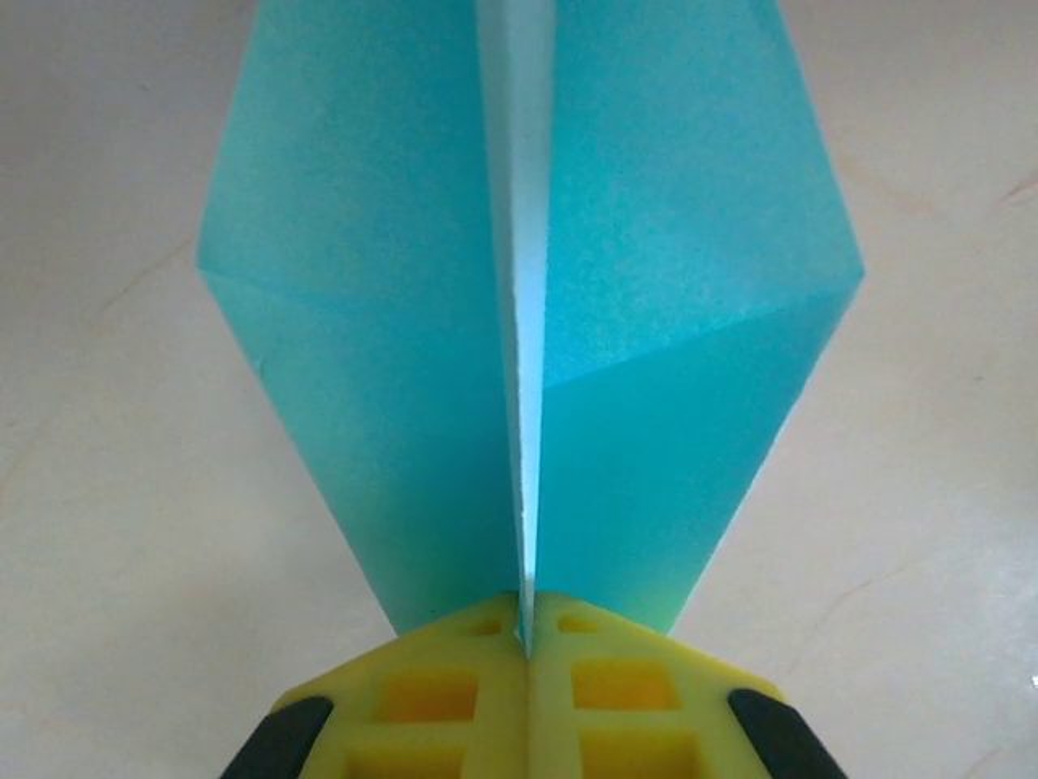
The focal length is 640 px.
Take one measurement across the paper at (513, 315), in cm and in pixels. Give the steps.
True size ≈ 11.3 cm
Edge pixels: (226, 315), (839, 315)
Apparent size = 839 − 226 = 613 px
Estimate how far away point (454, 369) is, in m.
0.100
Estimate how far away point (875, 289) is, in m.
0.126
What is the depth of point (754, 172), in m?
0.117
